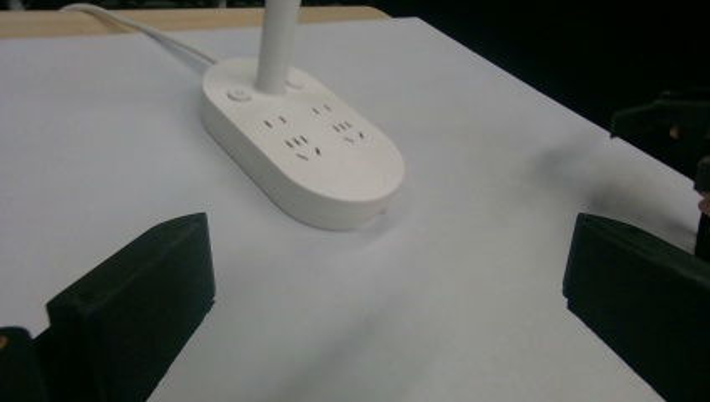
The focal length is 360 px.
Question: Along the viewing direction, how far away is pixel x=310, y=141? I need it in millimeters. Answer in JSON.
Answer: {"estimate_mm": 250}

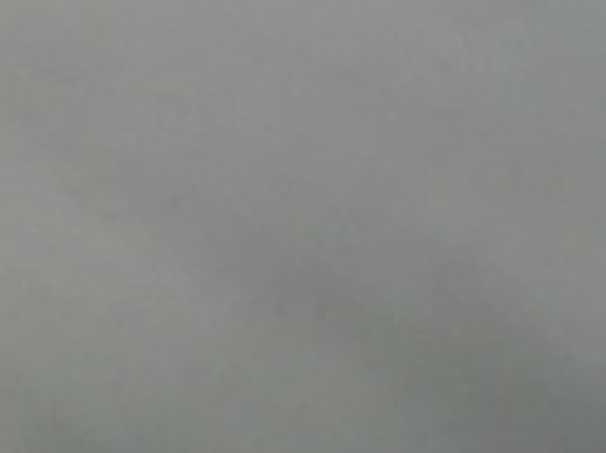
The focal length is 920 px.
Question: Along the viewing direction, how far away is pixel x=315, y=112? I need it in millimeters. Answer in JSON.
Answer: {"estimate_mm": 226}

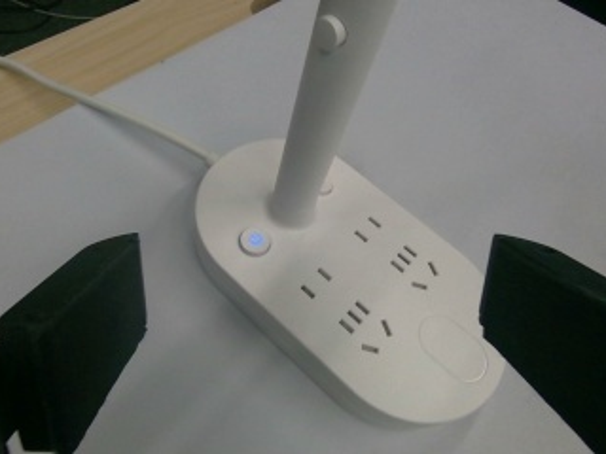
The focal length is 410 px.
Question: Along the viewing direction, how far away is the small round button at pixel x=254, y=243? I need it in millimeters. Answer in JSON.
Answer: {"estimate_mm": 205}

